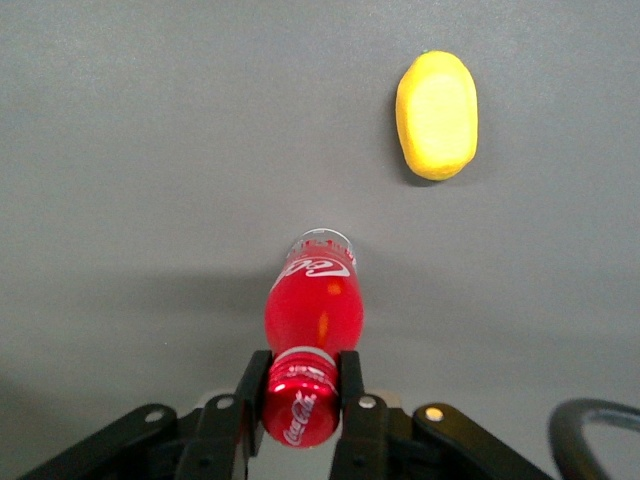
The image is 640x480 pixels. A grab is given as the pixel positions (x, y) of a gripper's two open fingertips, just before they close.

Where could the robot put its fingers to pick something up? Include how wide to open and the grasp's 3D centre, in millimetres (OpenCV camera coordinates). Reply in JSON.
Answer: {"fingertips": [[379, 125], [480, 115]], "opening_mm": 70, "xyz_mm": [73, -84, 267]}

